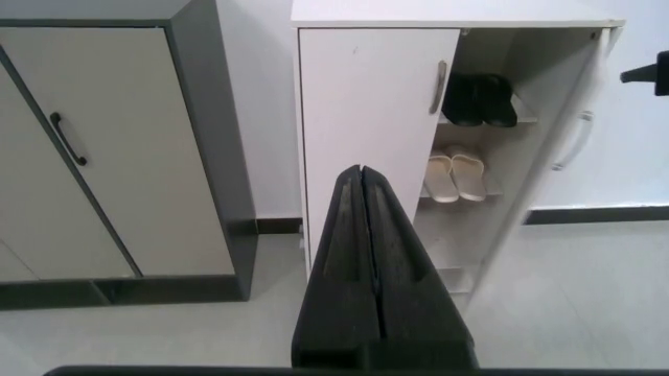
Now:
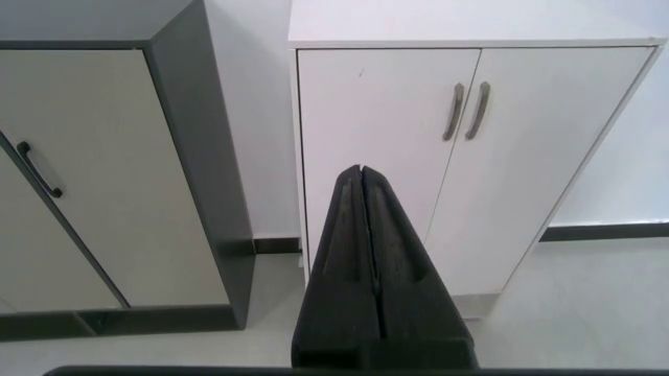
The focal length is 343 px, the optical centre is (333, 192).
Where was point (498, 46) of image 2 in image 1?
[474, 27]
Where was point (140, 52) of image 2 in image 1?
[162, 31]
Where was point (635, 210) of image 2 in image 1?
[617, 194]
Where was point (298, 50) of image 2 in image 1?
[299, 29]
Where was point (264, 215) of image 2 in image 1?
[268, 197]
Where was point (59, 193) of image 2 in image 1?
[83, 162]
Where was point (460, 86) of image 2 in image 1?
[443, 63]
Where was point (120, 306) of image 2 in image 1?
[134, 275]
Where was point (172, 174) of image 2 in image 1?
[186, 144]
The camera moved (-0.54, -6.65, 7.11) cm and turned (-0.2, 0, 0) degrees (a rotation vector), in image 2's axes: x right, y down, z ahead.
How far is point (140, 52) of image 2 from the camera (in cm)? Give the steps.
Same point in image 1: (162, 31)
Lens distortion: small
Without the rotation = (162, 31) rotated by (0.2, 0, 0) degrees = (162, 30)
Shift in x = 162 - 140 = 22 px
Pixels from centre = 162 - 333 = -171 px
Depth = (focal length * move right - pixels from centre * move ahead) / shift = (343 * (-0.54) - (-171) * 7.11) / 22 = (-185.22 - (-1215.81)) / 22 = 1030.59 / 22 = 46.8 cm
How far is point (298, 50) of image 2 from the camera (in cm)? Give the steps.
Same point in image 1: (299, 29)
Lens distortion: small
Without the rotation = (299, 29) rotated by (0.2, 0, 0) degrees = (299, 28)
Shift in y = 28 - 50 = -22 px
Pixels from centre = 28 - 192 = -164 px
Depth = (focal length * move down - pixels from centre * move ahead) / shift = (343 * (-6.65) - (-164) * 7.11) / (-22) = (-2280.95 - (-1166.04)) / (-22) = -1114.91 / (-22) = 50.7 cm
